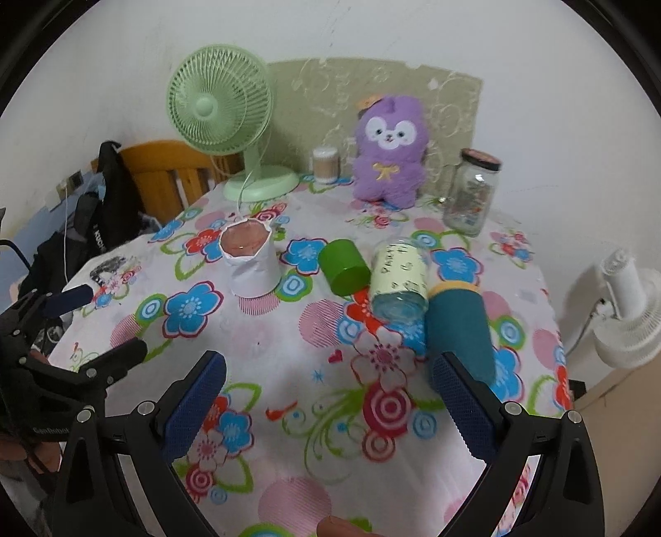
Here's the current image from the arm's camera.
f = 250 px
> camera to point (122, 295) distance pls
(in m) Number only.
0.301
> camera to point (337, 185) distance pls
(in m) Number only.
0.529
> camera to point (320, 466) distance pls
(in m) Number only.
0.169
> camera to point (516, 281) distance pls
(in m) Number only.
0.316
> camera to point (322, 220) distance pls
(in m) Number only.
0.423
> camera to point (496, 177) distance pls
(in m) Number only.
0.319
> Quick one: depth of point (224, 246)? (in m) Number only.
0.259
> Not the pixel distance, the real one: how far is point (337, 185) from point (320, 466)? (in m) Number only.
0.512
